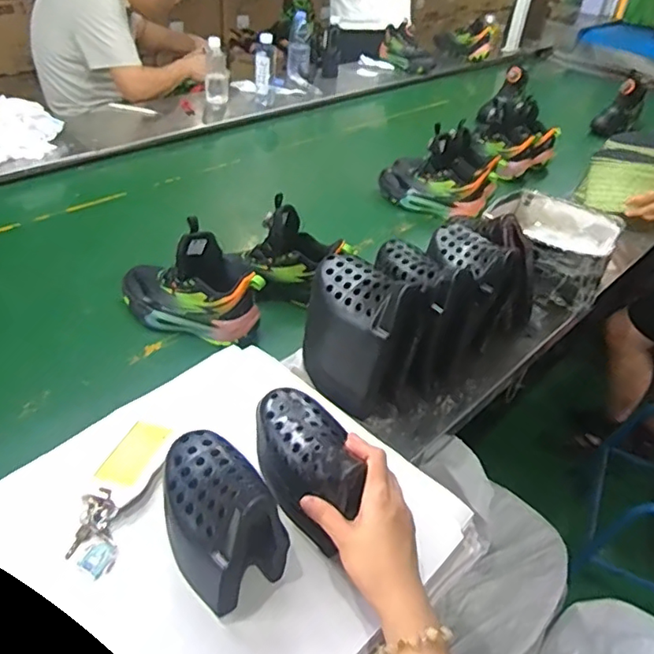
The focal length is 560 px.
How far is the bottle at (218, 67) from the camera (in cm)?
156.3
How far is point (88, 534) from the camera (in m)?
0.54
